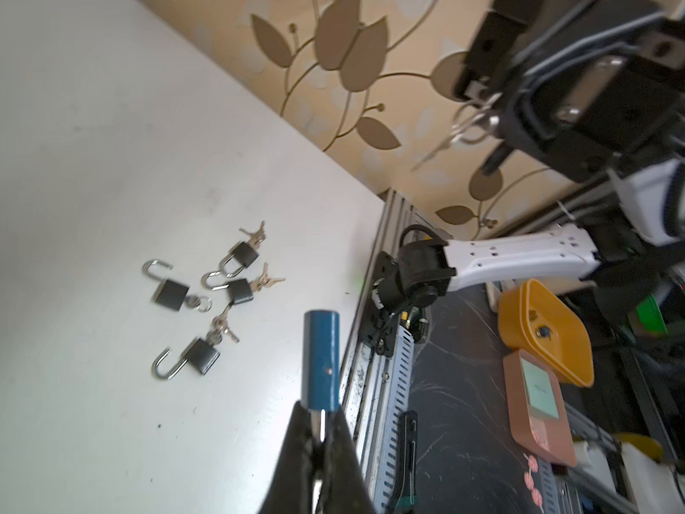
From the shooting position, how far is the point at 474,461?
0.500 metres

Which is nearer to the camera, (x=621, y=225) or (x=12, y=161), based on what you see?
(x=12, y=161)

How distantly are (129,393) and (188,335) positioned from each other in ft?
0.255

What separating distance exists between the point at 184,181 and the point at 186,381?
275 millimetres

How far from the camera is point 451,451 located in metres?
0.484

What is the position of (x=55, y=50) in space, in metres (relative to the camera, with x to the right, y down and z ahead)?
(-0.435, -0.293, 0.399)

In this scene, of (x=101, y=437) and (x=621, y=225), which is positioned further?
(x=621, y=225)

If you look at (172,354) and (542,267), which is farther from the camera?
(542,267)

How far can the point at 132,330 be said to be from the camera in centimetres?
30.7

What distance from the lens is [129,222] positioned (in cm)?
35.4

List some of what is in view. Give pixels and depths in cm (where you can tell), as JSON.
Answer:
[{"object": "blue padlock", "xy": [321, 351], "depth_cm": 7.9}, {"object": "key ring", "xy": [470, 122]}]

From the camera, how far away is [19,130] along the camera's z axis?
0.326 meters

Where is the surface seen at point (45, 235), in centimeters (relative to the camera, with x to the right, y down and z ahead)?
(-33.7, -2.3, 29.7)

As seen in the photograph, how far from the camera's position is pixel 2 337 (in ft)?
0.806

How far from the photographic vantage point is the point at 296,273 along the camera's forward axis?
18.51 inches

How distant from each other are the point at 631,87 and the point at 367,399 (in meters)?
0.415

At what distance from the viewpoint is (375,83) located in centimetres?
61.1

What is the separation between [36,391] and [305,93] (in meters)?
0.654
